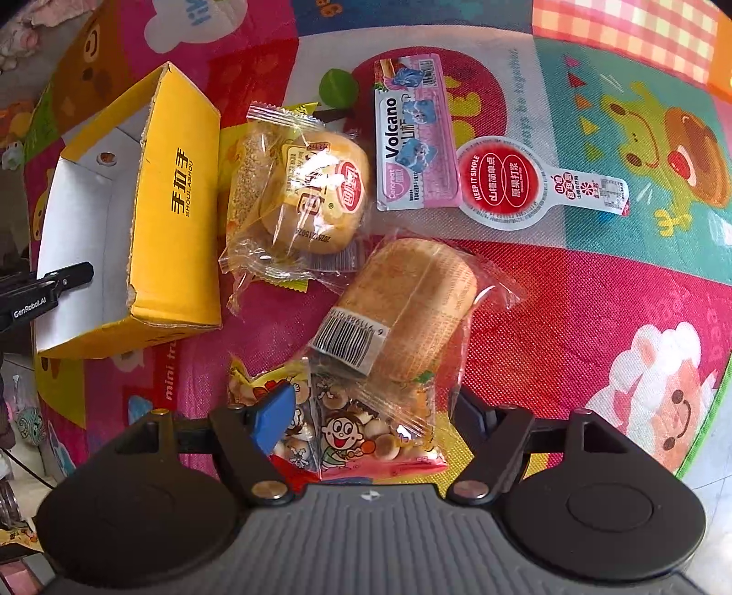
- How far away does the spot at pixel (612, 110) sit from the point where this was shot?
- about 0.173 metres
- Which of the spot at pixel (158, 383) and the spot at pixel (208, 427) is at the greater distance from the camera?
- the spot at pixel (158, 383)
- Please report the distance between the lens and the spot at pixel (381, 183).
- about 0.178 metres
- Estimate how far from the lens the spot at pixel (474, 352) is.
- about 0.178 metres
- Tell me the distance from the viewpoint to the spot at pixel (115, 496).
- about 0.044 metres
